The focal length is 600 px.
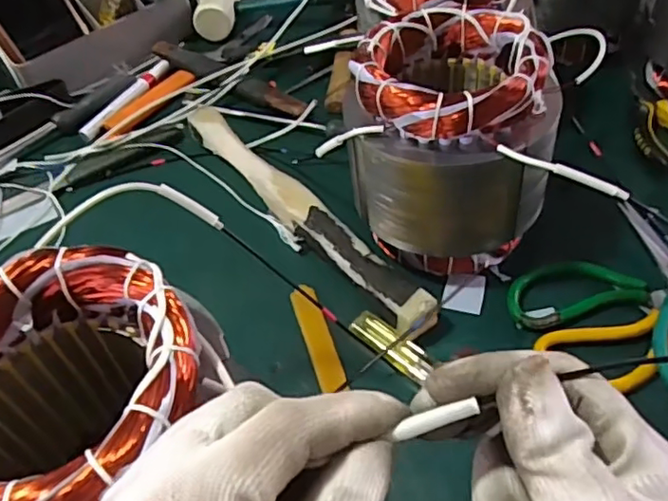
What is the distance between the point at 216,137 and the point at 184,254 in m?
0.124

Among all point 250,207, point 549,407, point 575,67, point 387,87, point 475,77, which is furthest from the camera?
point 575,67

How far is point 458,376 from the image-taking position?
0.655 ft

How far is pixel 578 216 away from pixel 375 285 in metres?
0.209

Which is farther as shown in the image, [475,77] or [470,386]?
[475,77]

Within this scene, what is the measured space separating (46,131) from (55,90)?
0.160ft

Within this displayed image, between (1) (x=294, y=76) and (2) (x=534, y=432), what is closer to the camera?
(2) (x=534, y=432)

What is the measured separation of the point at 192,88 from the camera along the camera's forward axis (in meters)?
0.671

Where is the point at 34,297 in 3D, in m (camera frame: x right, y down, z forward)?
(-0.147, 0.023, 0.295)

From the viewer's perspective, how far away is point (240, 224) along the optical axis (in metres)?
0.537

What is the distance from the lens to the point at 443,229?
0.443 metres

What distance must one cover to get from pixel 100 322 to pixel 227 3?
536mm

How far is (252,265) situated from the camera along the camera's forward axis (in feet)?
1.687

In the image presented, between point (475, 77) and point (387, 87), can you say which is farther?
point (475, 77)

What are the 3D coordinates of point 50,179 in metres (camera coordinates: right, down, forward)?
(-0.279, -0.070, 0.589)

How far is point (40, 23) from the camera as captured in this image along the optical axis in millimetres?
778

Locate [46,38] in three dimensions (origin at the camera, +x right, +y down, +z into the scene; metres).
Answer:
(-0.379, -0.280, 0.790)

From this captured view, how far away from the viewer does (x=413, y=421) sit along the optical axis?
0.664 ft

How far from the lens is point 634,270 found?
458 mm

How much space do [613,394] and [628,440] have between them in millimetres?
15

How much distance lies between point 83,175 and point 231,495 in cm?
49.9

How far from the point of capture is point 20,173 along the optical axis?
60.1 centimetres

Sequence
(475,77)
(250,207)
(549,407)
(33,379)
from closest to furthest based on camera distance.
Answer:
(549,407)
(33,379)
(475,77)
(250,207)
